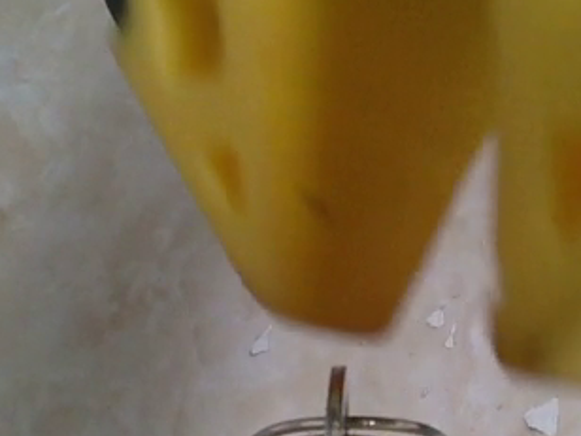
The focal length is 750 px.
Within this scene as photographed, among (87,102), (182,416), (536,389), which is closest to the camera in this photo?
(536,389)

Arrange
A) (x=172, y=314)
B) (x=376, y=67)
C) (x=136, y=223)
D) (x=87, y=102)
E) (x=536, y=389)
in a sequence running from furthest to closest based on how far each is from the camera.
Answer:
1. (x=87, y=102)
2. (x=136, y=223)
3. (x=172, y=314)
4. (x=536, y=389)
5. (x=376, y=67)

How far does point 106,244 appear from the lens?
1.151ft

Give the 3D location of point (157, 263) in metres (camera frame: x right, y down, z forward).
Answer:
(-0.059, 0.021, 0.339)

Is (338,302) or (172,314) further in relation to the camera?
(172,314)

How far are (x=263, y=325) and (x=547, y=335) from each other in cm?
27.2

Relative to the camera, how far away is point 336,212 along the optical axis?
65 mm

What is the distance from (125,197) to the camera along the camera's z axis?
1.196ft

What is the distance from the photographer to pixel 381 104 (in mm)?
66

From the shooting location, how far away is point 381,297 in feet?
0.225

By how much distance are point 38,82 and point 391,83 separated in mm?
390

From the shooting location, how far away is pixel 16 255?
35.7 centimetres

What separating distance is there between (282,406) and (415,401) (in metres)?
0.053

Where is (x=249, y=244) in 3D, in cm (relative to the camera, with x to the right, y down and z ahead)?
(-0.3, 0.2, 6.4)

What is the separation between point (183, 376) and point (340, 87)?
25.7 cm

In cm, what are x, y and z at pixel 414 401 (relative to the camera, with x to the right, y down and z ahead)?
(4.8, 7.0, 27.8)

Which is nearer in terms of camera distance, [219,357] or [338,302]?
[338,302]

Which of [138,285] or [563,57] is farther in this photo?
[138,285]

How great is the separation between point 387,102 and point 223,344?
0.253 meters

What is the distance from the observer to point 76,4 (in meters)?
0.454

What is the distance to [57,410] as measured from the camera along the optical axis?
0.307 metres

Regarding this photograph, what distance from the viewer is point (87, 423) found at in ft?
0.988
